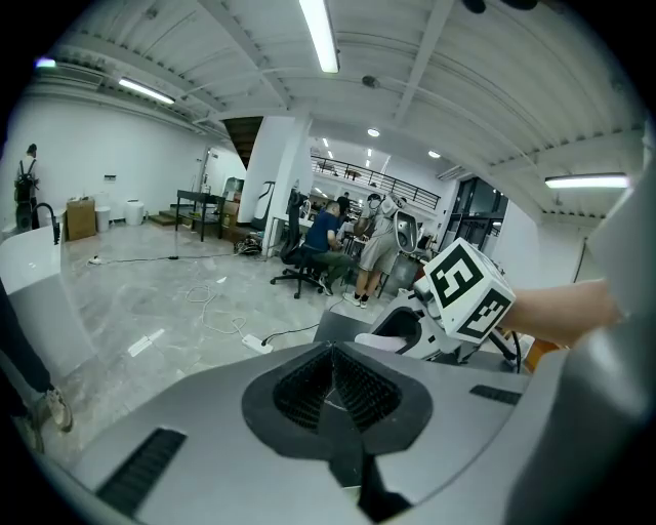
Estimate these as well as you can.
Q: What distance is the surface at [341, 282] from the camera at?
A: The surface at [341, 282] sits about 2.5 metres away.
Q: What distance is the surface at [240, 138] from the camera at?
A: The surface at [240, 138] sits about 3.0 metres away.
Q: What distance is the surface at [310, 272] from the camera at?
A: The surface at [310, 272] sits about 2.1 metres away.
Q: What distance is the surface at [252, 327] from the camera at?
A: The surface at [252, 327] sits about 1.1 metres away.
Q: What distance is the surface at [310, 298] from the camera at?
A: The surface at [310, 298] sits about 1.8 metres away.
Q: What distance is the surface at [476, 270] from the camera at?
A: The surface at [476, 270] sits about 0.1 metres away.
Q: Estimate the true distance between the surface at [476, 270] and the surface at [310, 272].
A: Approximately 2.0 metres.
